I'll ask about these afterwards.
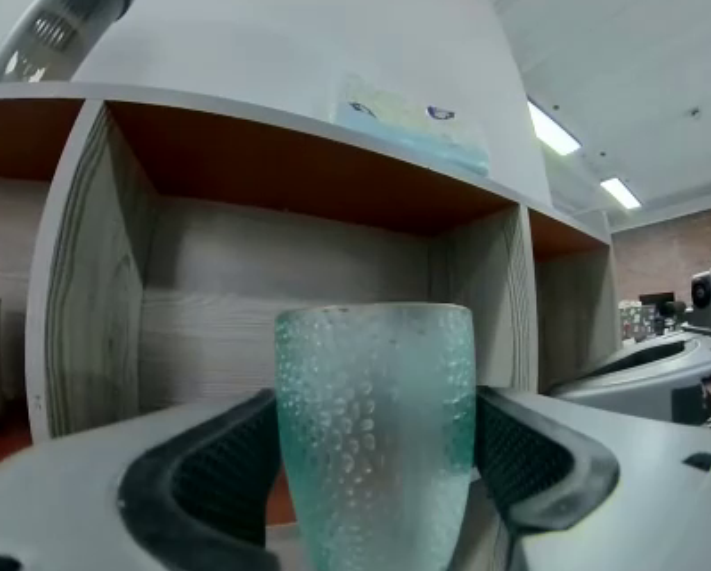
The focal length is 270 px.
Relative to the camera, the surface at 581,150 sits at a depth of 83.3 inches.
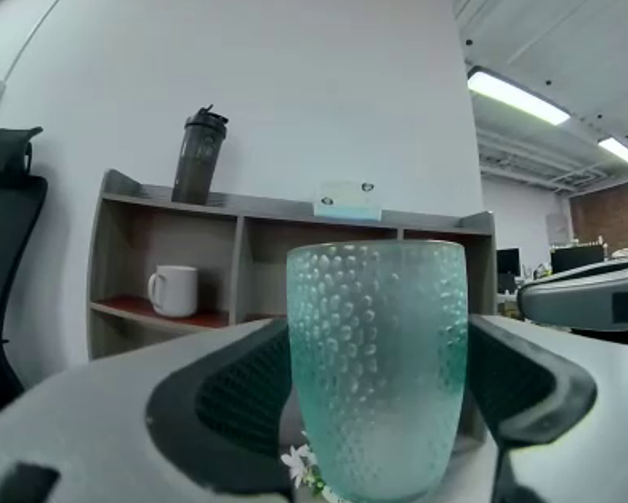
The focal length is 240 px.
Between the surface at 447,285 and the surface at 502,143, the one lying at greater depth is the surface at 502,143.
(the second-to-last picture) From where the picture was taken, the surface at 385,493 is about 3.1 inches away.
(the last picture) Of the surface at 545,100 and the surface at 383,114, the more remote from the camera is the surface at 545,100.
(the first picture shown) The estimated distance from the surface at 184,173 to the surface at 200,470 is 7.6 inches.
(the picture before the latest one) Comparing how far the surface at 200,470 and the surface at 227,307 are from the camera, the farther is the surface at 227,307.
